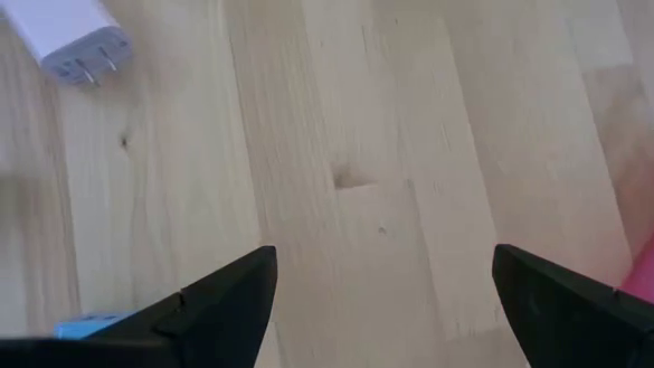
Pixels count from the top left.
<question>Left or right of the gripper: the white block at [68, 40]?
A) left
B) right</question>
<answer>A)</answer>
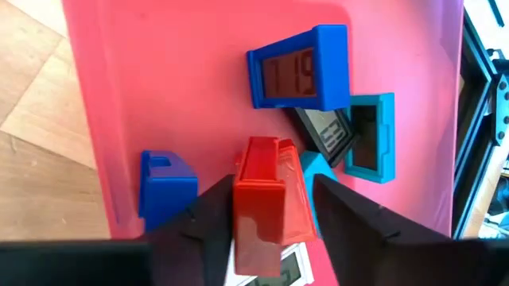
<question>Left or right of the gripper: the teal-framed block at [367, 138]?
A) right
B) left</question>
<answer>A)</answer>
